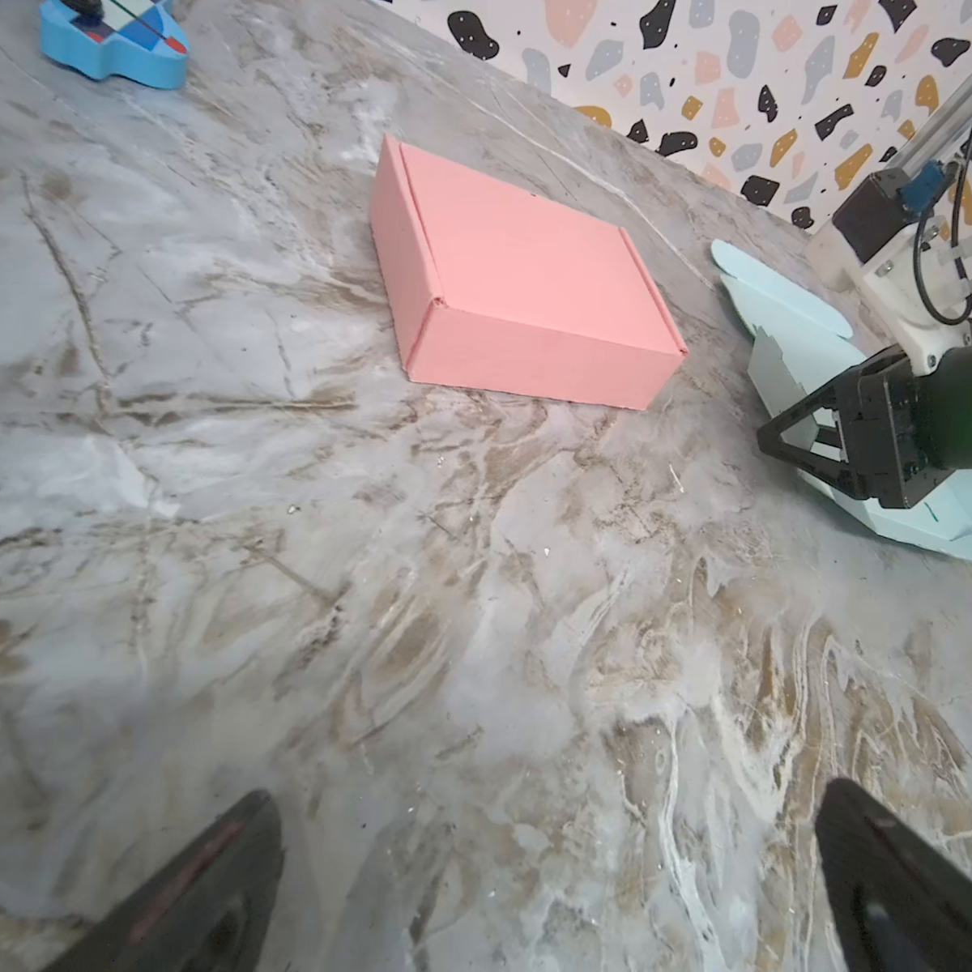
**Question:** Suppose another picture is butted against this photo's right edge. Is the blue toy nearer that shared border than the opposite edge?
**Answer:** No.

**Question:** If the photo were rotated a quarter turn clockwise, would the blue toy end up nearer the top or bottom?
**Answer:** Top.

